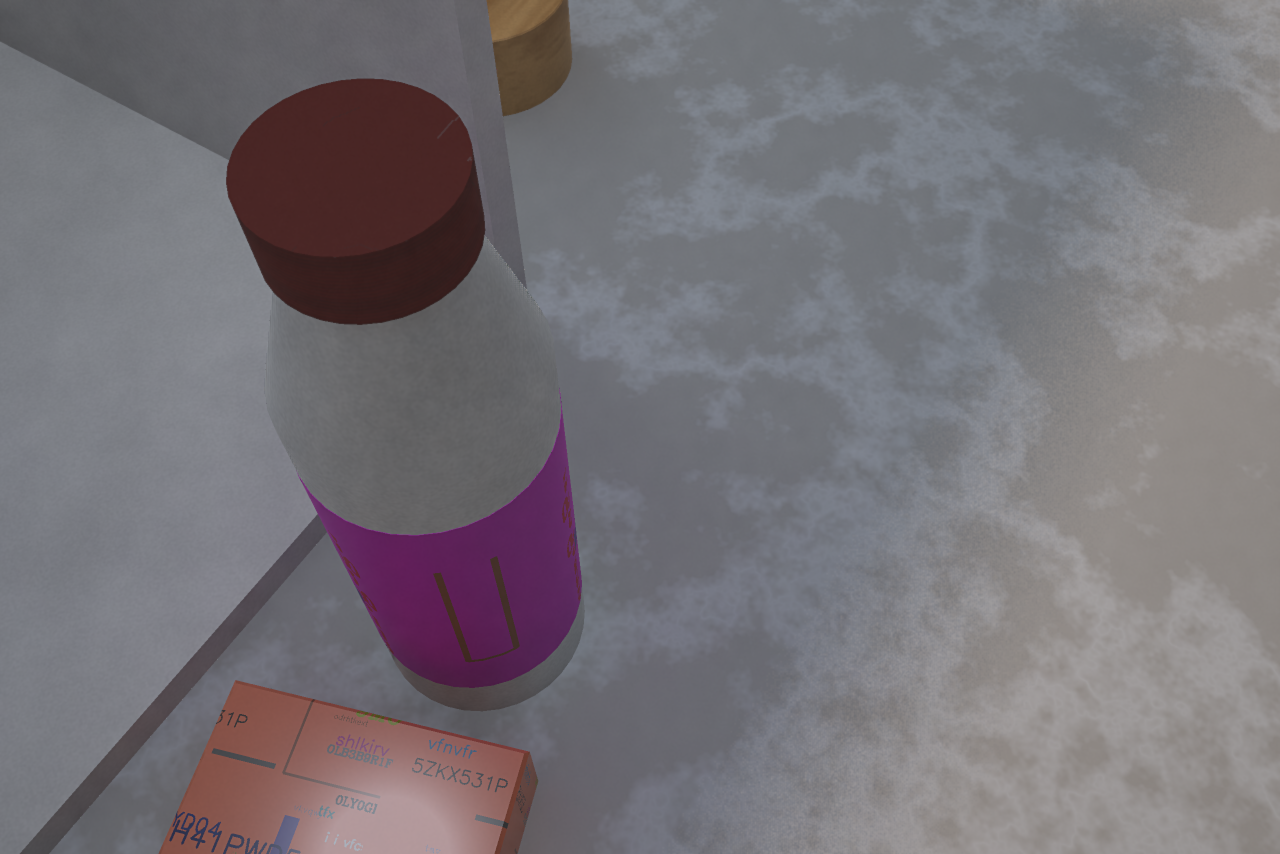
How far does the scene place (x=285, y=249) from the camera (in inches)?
5.33

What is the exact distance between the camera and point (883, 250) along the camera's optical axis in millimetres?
318

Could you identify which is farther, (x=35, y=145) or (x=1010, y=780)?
(x=35, y=145)

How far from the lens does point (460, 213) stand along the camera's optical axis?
0.14 m

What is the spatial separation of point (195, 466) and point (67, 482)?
2.9 centimetres

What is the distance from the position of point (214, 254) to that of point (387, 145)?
0.595 ft

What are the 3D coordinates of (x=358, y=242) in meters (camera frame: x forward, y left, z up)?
(0.136, 0.033, 0.022)

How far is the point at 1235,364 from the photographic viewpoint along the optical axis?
29.7cm

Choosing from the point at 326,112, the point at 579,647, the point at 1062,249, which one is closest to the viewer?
the point at 326,112

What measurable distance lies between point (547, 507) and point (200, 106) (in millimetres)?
182

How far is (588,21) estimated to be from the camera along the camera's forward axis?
36.8 centimetres

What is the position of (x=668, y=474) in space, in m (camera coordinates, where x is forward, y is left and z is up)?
(0.281, -0.007, -0.011)

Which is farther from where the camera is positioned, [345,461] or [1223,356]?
[1223,356]

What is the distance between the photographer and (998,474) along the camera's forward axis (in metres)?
0.28

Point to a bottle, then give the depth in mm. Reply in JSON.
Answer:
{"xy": [414, 387], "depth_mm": 156}

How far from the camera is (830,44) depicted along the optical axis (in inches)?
14.25

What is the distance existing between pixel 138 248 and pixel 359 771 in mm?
162

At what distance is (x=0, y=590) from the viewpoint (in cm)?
25.6
